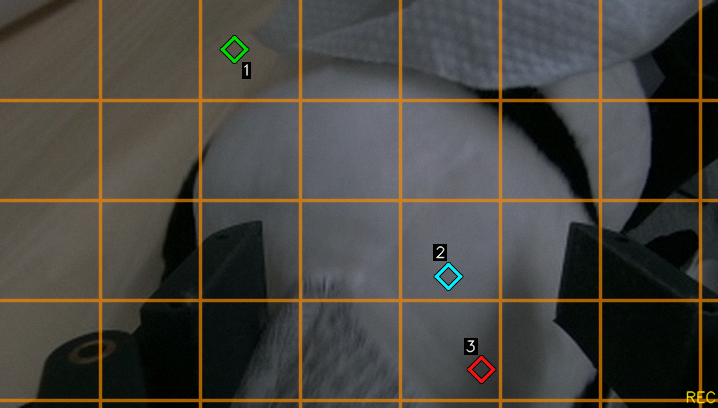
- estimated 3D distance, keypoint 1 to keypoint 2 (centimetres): 22.0
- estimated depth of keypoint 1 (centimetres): 28.5
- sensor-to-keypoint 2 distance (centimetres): 12.6
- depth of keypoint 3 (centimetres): 12.5
